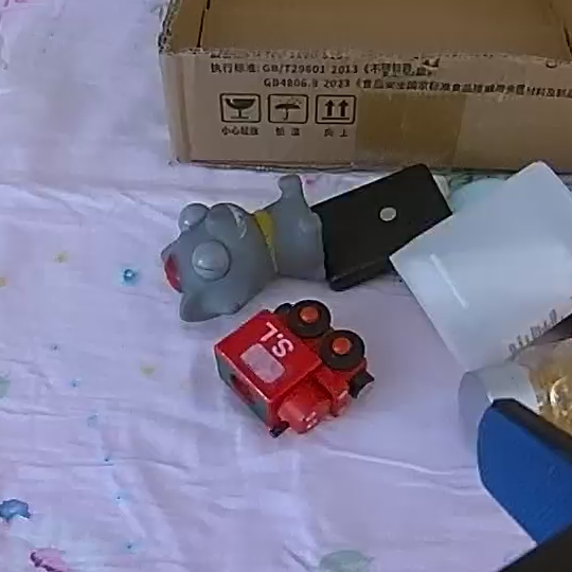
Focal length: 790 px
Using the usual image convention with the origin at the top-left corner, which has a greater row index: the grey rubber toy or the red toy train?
The red toy train.
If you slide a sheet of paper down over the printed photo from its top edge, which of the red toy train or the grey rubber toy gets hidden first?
The grey rubber toy.
